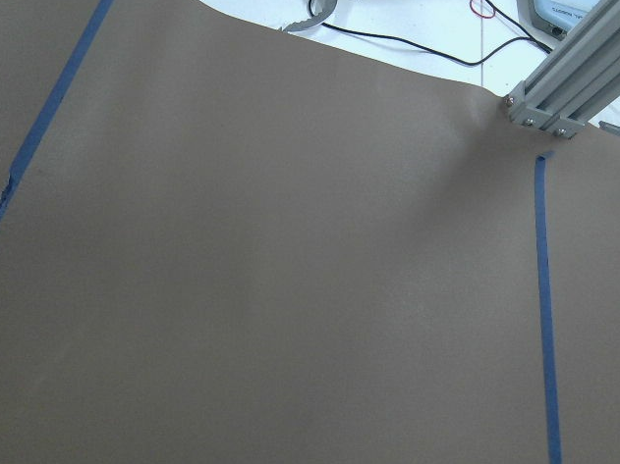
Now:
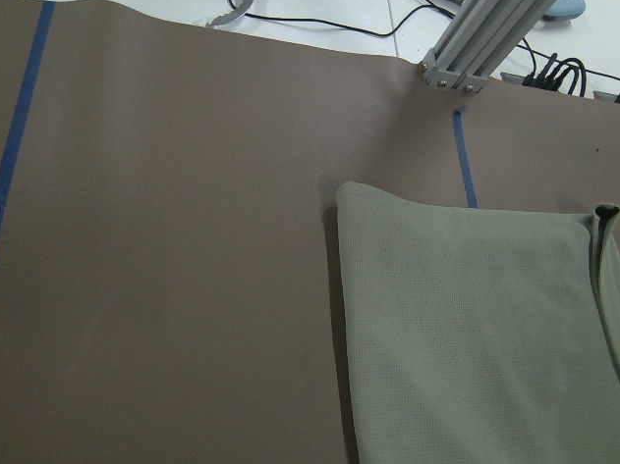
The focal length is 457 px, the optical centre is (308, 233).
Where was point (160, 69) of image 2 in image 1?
[214, 65]
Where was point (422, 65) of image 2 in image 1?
[509, 99]
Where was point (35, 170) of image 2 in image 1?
[59, 153]
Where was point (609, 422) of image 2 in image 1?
out of view
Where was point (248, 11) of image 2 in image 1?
[325, 20]
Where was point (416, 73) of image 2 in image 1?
[499, 106]
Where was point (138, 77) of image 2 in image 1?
[188, 71]
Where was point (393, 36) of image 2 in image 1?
[480, 66]
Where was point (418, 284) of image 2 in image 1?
[461, 354]
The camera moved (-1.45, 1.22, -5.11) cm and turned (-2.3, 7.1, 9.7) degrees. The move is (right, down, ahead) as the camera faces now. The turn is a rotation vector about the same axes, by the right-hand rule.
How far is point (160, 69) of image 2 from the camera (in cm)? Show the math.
Match in image 1: (214, 65)
Lens distortion: small
Without the rotation = (214, 65) rotated by (2.3, -7.1, -9.7) degrees = (121, 61)
Shift in x = 121 - 160 = -39 px
Pixels from centre = 121 - 308 = -187 px
Depth = (focal length · move right - pixels from centre · move ahead) / shift = (457 · (-1.45) - (-187) · (-5.11)) / (-39) = (-662.65 - 955.57) / (-39) = -1618.22 / (-39) = 41.5 cm
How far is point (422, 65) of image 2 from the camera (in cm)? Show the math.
Match in image 1: (509, 99)
Lens distortion: small
Without the rotation = (509, 99) rotated by (2.3, -7.1, -9.7) degrees = (421, 58)
Shift in y = 58 - 65 = -7 px, too small to triangulate
Depth by eye ≈ 48.6 cm
